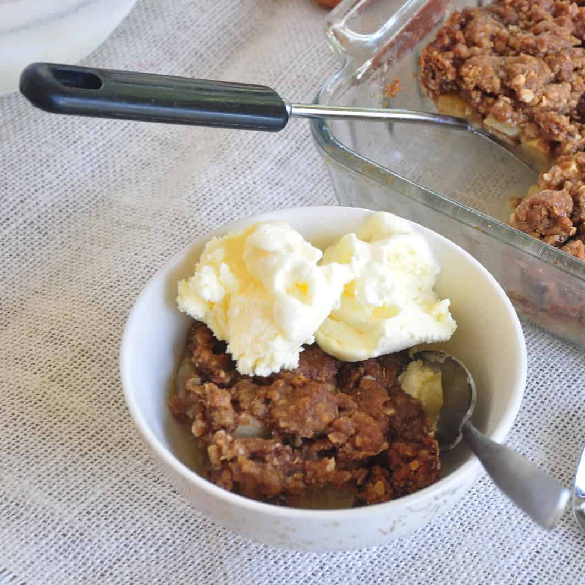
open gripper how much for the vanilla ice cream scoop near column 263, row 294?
5.6 centimetres
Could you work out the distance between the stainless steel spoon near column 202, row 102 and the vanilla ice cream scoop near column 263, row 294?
7.8 centimetres
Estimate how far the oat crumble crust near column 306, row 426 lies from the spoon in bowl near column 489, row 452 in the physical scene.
6.7 centimetres
